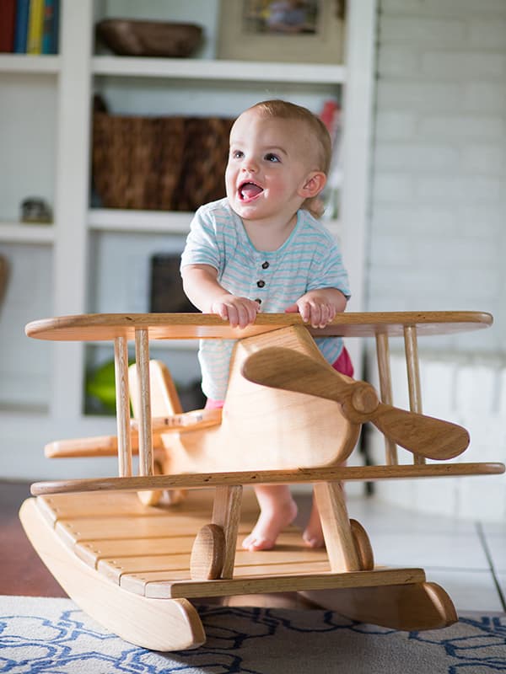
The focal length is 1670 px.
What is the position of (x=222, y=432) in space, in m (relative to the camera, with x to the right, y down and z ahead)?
(-0.05, 0.15, 2.67)

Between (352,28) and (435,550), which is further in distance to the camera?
(352,28)

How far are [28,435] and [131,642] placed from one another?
2744mm

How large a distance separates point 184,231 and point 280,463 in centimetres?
275

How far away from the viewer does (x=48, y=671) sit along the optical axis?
2097mm

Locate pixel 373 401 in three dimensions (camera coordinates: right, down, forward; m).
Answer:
(0.15, 0.08, 2.05)

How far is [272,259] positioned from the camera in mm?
2778

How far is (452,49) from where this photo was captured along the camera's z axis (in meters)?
5.21

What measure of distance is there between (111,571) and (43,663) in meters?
0.27

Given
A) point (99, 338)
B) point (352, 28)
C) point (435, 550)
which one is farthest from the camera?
point (352, 28)

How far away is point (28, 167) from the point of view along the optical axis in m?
5.63

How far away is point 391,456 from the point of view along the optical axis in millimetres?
2489

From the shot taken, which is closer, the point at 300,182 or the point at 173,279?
the point at 300,182

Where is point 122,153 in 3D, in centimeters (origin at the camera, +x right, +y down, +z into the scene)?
(-40, -56, 507)

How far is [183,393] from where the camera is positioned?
16.8ft

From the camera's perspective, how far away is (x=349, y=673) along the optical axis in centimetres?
218

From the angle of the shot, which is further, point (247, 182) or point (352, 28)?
point (352, 28)

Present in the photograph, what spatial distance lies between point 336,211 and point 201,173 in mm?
431

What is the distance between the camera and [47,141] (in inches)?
221

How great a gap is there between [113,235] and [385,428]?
11.9 feet

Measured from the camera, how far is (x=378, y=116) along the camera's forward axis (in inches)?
207

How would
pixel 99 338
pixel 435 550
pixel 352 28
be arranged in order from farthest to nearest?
pixel 352 28
pixel 435 550
pixel 99 338

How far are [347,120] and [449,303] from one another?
74cm
